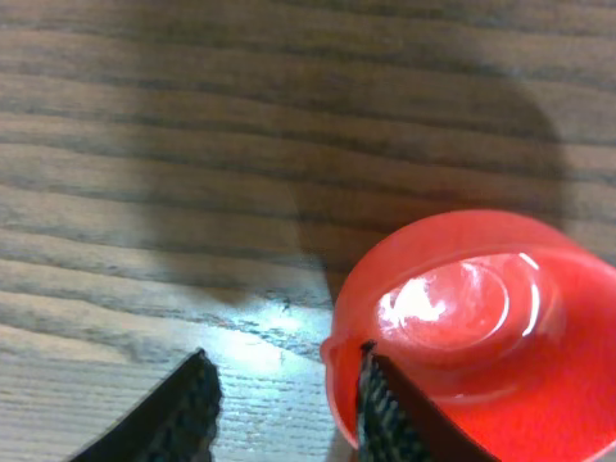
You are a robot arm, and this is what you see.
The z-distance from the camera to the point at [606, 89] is 10 cm.
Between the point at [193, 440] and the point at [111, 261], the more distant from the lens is the point at [111, 261].
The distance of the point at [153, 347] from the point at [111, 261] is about 3 cm.
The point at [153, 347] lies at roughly 12 cm from the camera.
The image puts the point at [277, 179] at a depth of 10 cm.
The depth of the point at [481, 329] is 11 cm.
